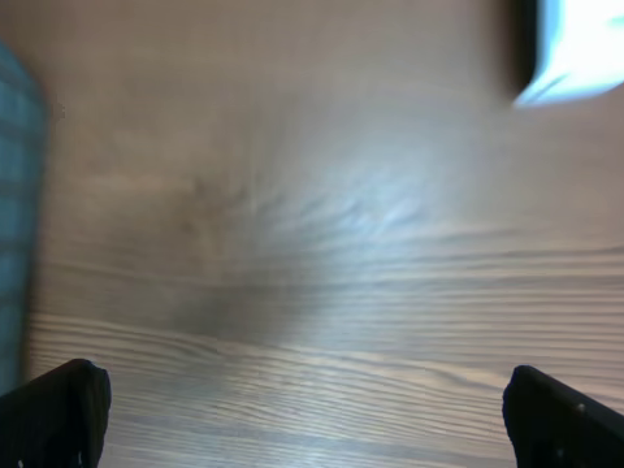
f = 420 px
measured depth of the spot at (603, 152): 0.35m
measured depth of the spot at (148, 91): 0.32m
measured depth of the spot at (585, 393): 0.35m
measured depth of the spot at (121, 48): 0.32m
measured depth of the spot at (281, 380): 0.33m
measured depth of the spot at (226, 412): 0.33m
